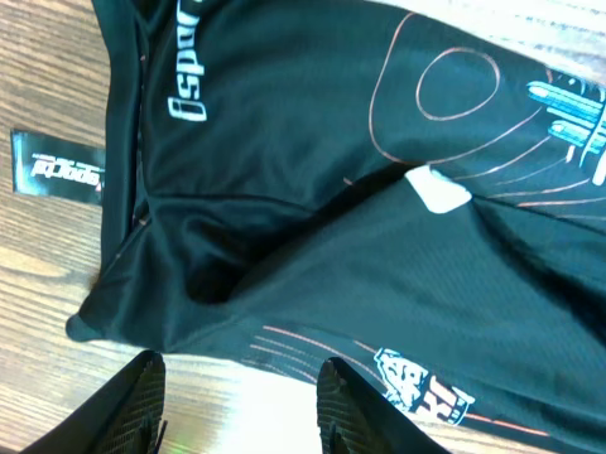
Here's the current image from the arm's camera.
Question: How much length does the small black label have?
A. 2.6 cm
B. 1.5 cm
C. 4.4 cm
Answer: C. 4.4 cm

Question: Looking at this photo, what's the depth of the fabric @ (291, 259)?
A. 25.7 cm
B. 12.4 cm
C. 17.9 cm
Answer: C. 17.9 cm

